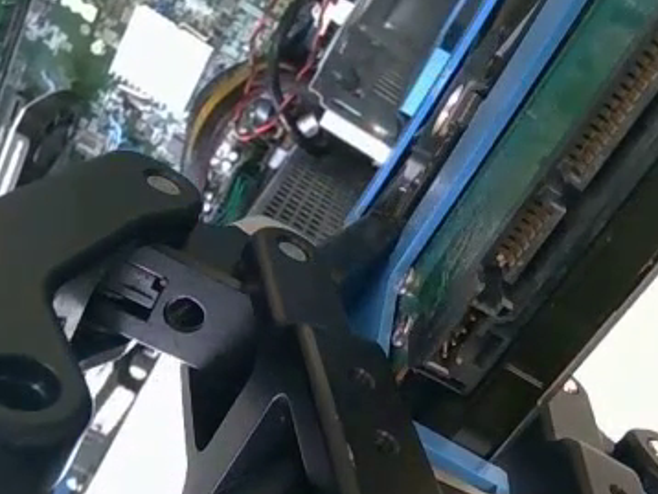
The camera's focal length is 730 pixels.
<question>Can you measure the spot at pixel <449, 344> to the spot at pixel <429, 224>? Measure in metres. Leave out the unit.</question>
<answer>0.025</answer>
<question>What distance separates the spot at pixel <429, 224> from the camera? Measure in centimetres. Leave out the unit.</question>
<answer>12.9</answer>
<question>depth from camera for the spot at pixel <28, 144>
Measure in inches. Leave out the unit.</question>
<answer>15.3</answer>
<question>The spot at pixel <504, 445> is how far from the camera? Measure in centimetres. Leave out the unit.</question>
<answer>11.6</answer>
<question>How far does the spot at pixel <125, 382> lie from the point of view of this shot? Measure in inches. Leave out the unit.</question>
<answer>18.9</answer>
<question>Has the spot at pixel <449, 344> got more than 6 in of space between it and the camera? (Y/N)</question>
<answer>N</answer>
